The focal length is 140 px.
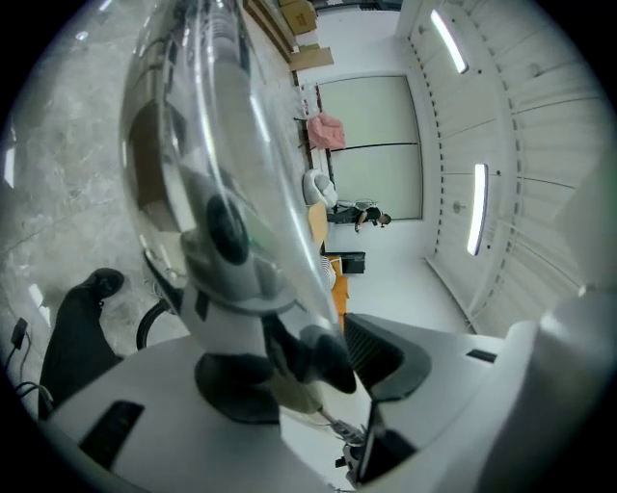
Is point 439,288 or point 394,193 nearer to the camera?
point 439,288

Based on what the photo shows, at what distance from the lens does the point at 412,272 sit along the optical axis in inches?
114.19

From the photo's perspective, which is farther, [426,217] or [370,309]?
[426,217]

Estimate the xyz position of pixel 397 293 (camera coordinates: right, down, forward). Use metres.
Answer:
(1.659, 0.919, 2.496)

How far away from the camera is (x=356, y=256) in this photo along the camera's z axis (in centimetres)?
278.3

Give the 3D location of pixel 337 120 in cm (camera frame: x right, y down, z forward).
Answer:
(55.9, -262.9, 248.9)

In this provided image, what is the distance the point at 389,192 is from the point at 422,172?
0.903 metres

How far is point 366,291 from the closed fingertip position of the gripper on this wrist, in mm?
2950

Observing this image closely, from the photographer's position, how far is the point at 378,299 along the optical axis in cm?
245.3

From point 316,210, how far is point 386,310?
2.023 meters

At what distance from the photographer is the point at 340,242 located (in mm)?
3629

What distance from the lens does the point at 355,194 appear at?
3241mm

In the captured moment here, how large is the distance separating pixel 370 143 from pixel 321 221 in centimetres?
240.9

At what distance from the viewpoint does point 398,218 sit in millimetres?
3200

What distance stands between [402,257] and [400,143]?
270.4 cm

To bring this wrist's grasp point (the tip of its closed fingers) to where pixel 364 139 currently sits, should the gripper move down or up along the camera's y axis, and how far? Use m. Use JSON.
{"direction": "up", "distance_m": 2.390}

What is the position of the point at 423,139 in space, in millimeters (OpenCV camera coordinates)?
(2413, -2293, 2244)

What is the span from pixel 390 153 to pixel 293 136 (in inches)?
83.34

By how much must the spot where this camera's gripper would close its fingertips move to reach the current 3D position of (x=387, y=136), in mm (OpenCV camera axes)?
(1639, -2439, 2413)

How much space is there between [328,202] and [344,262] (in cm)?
127.7

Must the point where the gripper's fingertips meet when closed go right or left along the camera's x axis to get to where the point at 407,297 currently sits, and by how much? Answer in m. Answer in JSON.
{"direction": "right", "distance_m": 1.780}

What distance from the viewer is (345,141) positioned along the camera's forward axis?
2789mm

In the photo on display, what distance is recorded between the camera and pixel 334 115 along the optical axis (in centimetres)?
256.8

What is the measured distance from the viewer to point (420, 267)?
118.24 inches
